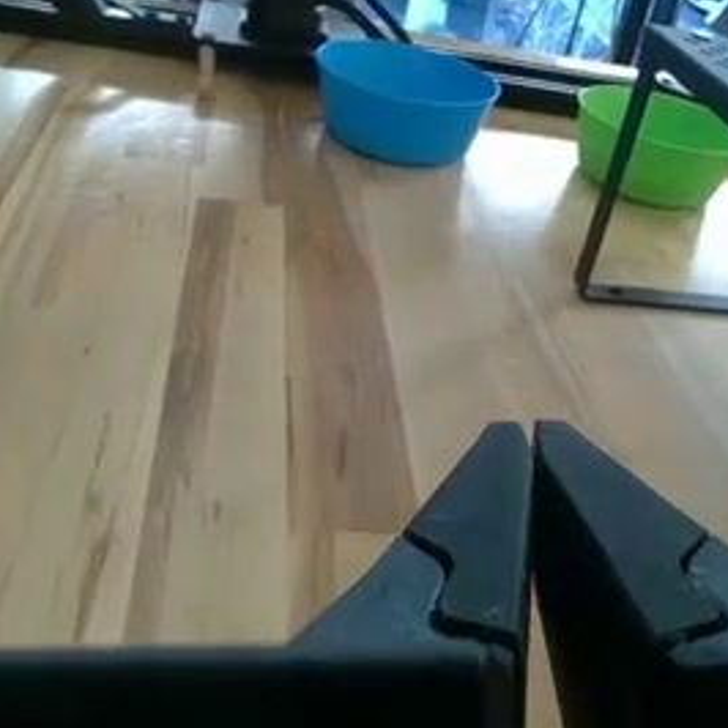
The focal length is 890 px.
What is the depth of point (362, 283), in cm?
42.3
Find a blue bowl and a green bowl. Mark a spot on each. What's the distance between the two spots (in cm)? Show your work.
Blue bowl: pixel (370, 94), depth ≈ 52.3 cm
Green bowl: pixel (688, 154), depth ≈ 55.3 cm
Difference in the image plane ≈ 19.7 cm
Depth difference = 55.3 - 52.3 = 3.0 cm
Total distance = √(difference in the image plane² + depth difference²) = √(19.7² + 3.0²) = 19.9 cm
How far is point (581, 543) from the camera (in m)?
0.08
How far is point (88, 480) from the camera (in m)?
0.28
